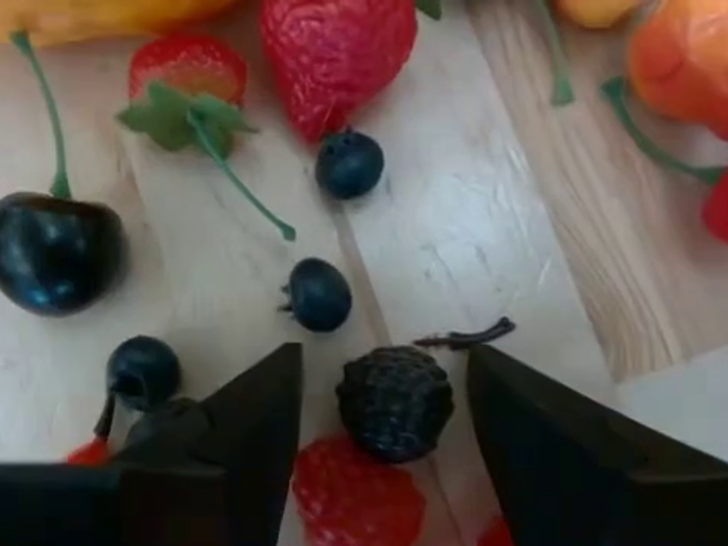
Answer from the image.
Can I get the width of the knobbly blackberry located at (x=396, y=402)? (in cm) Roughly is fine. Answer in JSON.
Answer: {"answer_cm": 2}
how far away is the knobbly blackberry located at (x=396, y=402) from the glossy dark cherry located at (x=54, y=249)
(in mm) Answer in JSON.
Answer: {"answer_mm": 72}
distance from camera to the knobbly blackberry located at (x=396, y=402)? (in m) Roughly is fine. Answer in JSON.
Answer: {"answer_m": 0.10}
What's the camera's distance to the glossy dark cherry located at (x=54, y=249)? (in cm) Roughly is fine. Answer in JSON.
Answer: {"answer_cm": 10}
